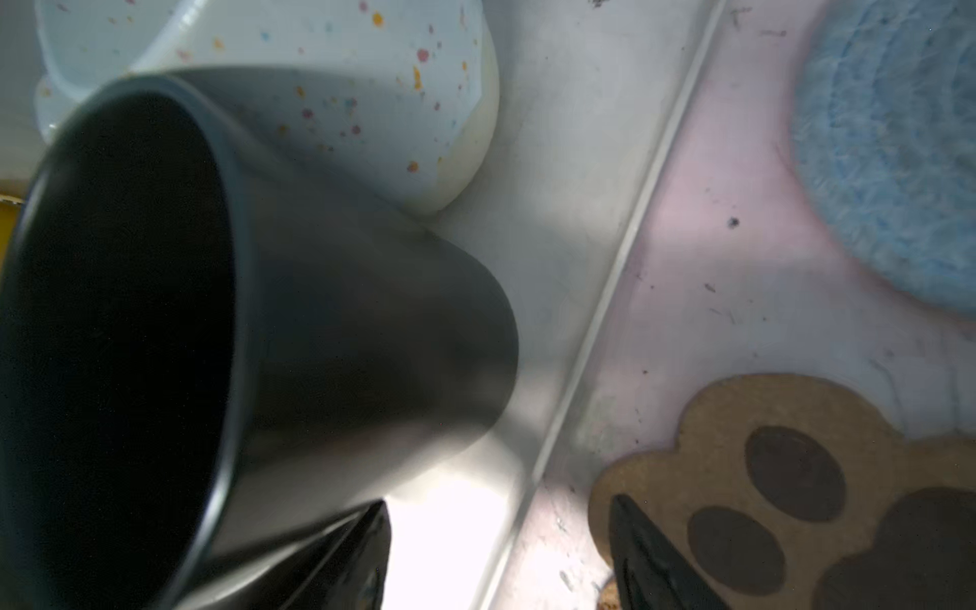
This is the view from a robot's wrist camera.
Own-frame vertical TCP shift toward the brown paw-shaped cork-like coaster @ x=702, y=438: up
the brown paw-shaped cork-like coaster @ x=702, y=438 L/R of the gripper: right
